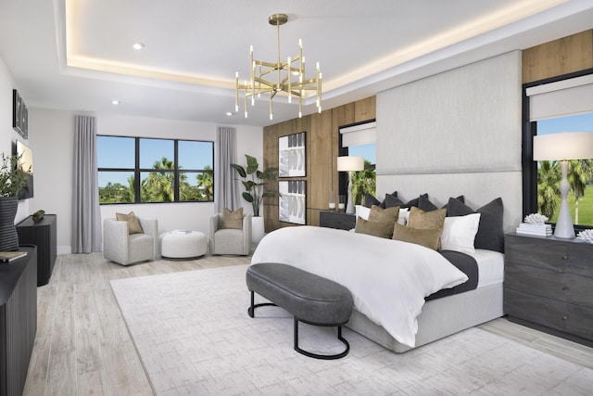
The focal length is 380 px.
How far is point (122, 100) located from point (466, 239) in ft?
17.1

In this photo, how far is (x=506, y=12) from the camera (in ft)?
11.4

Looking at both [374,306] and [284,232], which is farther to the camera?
[284,232]

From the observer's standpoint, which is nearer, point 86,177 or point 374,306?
point 374,306

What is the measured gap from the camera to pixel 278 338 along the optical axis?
119 inches

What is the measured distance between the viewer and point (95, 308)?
378 cm

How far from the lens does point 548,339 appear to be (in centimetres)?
303

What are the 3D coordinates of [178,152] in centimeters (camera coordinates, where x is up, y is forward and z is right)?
(92, 779, -240)

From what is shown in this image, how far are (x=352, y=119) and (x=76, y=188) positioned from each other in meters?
4.84

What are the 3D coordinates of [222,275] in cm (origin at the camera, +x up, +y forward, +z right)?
(-102, 505, -97)

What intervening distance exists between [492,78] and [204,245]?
4620mm

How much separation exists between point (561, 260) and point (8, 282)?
12.1ft

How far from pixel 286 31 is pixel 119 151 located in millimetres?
5338

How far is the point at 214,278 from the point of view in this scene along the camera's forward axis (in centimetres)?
489

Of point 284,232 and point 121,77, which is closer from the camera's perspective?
point 284,232

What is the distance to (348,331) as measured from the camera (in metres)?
3.18

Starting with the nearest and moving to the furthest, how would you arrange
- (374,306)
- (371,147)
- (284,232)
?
(374,306), (284,232), (371,147)

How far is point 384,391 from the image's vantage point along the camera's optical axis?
89.0 inches

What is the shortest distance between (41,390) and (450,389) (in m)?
2.41

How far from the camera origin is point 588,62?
3277 mm

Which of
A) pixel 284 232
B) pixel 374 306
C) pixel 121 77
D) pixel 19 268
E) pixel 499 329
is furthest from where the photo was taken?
pixel 121 77

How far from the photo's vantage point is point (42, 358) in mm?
2662

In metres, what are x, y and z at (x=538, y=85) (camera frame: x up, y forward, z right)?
(1.06, 3.63, 2.29)
